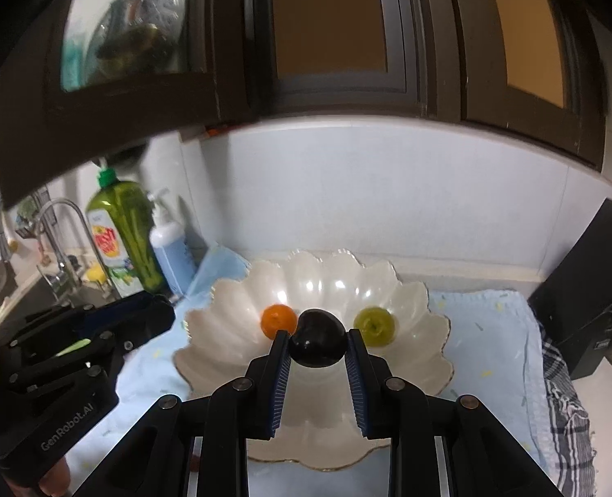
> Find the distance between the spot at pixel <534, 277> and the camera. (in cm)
29.2
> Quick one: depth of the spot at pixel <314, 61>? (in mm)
361
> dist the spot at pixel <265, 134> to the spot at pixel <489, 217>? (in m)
0.324
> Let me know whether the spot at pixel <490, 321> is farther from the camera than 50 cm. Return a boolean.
false
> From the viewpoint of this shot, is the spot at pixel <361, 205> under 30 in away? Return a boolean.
true
